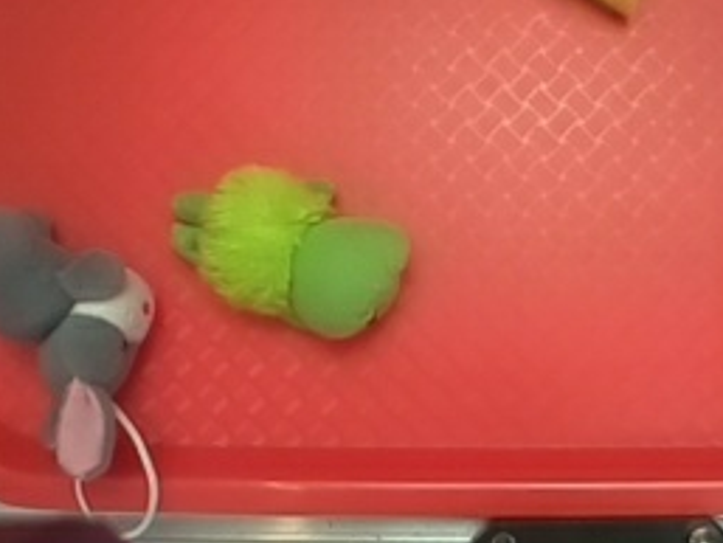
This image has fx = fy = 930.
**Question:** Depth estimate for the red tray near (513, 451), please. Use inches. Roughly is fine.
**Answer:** 11

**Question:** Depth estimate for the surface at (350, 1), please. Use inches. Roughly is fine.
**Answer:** 12

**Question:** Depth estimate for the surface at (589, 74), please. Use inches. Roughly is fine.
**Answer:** 11

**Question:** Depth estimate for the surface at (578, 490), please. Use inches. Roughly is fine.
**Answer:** 11

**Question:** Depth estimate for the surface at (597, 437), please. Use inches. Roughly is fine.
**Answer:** 11

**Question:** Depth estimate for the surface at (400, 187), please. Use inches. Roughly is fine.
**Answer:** 12

